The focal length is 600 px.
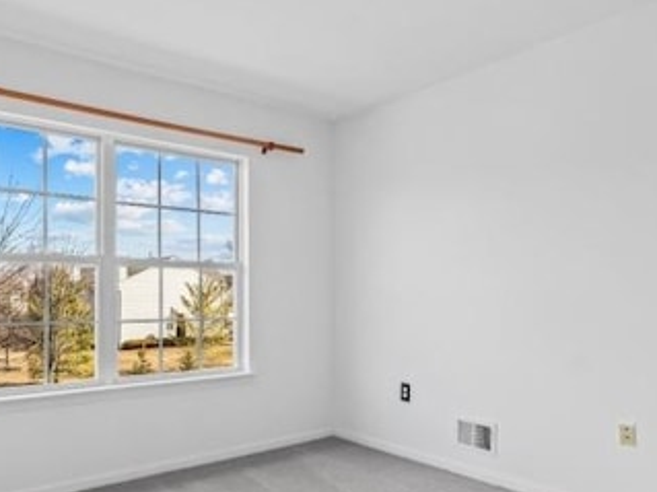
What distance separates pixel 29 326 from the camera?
339 centimetres

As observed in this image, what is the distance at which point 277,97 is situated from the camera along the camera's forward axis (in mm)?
4307

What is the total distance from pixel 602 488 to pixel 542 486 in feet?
1.13

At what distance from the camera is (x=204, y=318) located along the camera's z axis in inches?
163

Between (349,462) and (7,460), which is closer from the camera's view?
(7,460)

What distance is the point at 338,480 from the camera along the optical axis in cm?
352

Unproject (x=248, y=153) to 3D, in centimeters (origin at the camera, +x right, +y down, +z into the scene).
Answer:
(-57, -64, 432)

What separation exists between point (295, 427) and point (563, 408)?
2.02m

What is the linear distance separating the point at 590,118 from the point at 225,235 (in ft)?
8.00

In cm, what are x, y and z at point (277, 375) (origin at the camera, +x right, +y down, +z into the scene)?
(-38, 96, 434)

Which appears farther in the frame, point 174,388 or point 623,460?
point 174,388

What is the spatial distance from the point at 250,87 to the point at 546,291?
231 centimetres

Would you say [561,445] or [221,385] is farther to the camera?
[221,385]

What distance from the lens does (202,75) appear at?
3.89 meters

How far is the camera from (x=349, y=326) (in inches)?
180

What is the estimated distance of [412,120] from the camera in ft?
13.8

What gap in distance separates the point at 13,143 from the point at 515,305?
3010 mm

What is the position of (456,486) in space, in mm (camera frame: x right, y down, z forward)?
(752, 1425, 3406)

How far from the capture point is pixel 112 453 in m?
3.51

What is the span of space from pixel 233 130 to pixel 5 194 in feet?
4.96

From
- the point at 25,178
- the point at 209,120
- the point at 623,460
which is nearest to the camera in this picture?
the point at 623,460

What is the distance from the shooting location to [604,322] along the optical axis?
9.91ft

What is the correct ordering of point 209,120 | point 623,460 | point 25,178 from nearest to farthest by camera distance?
point 623,460 → point 25,178 → point 209,120
